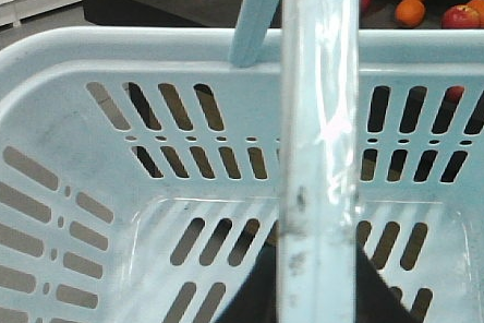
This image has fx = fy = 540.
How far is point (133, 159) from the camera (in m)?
0.321
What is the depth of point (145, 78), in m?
0.247
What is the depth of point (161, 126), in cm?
29.6
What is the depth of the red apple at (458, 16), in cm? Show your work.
Physical span ≈ 8.5 cm
Endpoints: (443, 16), (479, 16)
Apparent span = 479 - 443 = 36 px
Distance from the camera = focal length × physical span / apparent span = 540 × 8.5 / 36 = 127.5 cm
